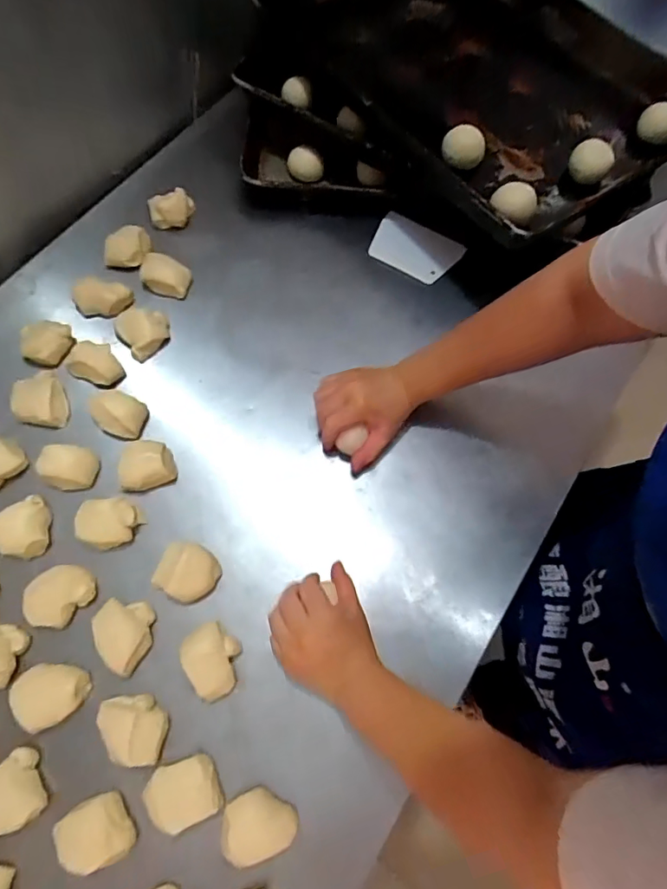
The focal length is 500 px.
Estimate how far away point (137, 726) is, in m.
0.475
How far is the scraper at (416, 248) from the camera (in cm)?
73.8
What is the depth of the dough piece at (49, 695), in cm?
50.1
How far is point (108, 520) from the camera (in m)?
0.545
